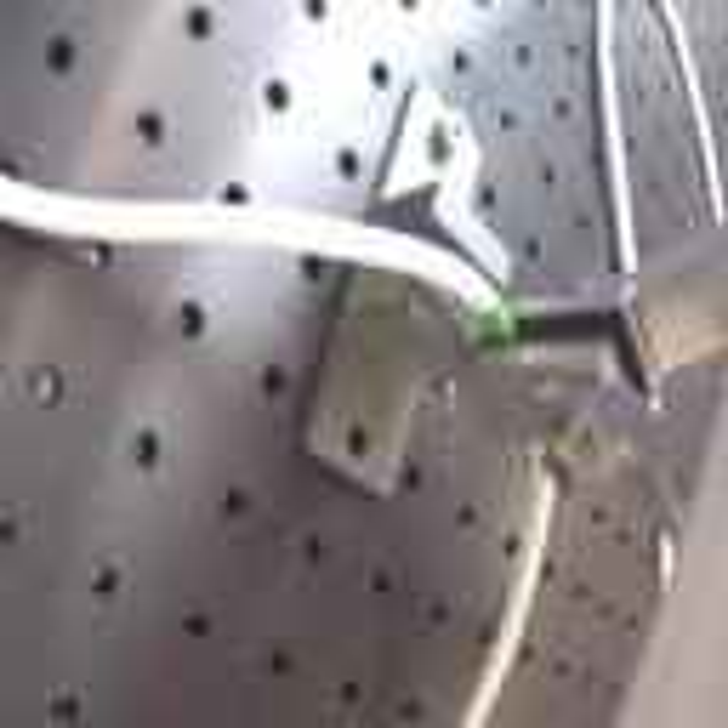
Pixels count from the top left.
[request] How far back from the lens is the surface at (281, 349), in cm?
[reply] 15.0 centimeters
[request] How far back from the lens is the surface at (36, 236), in cm?
[reply] 11.4 centimeters
[request] How far back from the lens is the surface at (258, 332), in cm?
[reply] 14.6 centimeters
[request] How far back from the lens is the surface at (491, 611), in cm?
[reply] 19.7 centimeters
[request] How far back from the lens is the surface at (366, 435), in cm?
[reply] 16.2 centimeters
[request] How far back from the lens is the surface at (241, 457), in cm?
[reply] 14.3 centimeters
